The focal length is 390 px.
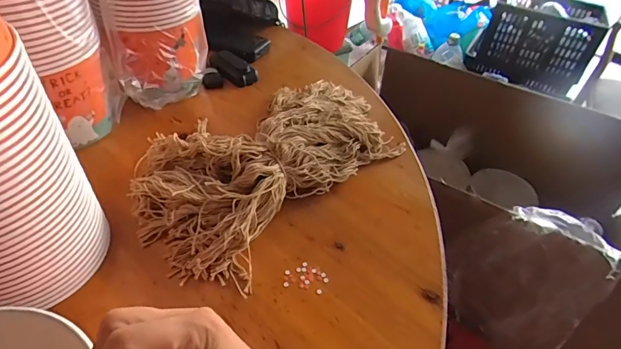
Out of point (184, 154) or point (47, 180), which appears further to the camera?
point (184, 154)

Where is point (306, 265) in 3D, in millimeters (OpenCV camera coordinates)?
(-5, 107, 458)

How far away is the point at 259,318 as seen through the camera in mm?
410

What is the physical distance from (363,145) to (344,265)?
199 millimetres

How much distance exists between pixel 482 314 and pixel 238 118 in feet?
1.86

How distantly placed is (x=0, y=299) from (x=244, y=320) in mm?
226

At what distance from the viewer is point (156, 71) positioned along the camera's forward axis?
2.065 feet

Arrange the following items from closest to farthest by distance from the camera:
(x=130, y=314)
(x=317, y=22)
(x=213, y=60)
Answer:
1. (x=130, y=314)
2. (x=213, y=60)
3. (x=317, y=22)

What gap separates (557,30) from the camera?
5.334 ft

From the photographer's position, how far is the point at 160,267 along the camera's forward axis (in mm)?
446

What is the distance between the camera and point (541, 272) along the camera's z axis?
2.044 ft

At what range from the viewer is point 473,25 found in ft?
6.58

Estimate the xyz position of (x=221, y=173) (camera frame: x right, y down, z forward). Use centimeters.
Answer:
(-11.7, -0.1, 51.2)

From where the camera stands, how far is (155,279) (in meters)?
0.44

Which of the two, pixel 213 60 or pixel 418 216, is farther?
pixel 213 60

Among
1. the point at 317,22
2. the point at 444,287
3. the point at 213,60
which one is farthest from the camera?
the point at 317,22

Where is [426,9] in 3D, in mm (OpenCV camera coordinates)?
(737, -1043, 2469)

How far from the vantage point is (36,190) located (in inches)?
14.89

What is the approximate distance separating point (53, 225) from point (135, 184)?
101mm

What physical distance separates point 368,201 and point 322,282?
0.15m

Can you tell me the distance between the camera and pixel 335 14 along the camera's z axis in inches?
60.80

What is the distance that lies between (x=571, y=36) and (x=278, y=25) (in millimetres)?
1372

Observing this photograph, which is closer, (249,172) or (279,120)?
(249,172)
